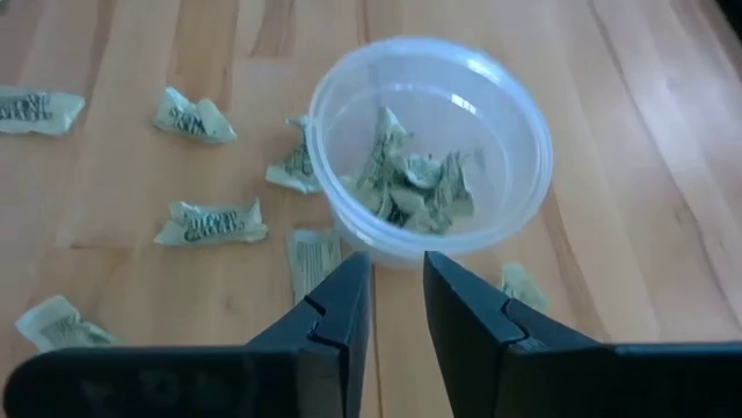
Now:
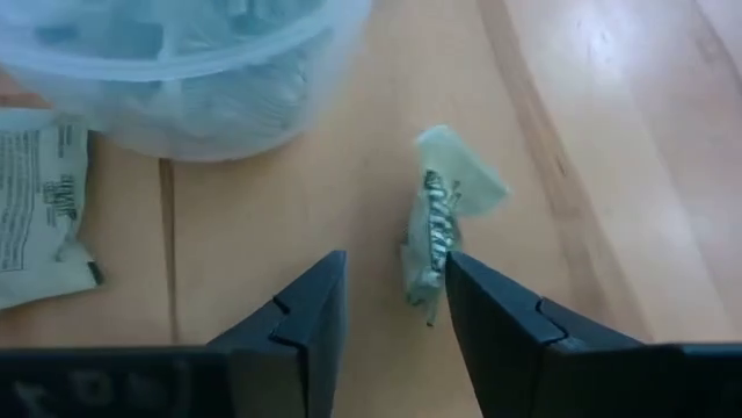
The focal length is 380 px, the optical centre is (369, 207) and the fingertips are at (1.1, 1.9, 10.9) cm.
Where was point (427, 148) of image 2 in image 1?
[509, 272]
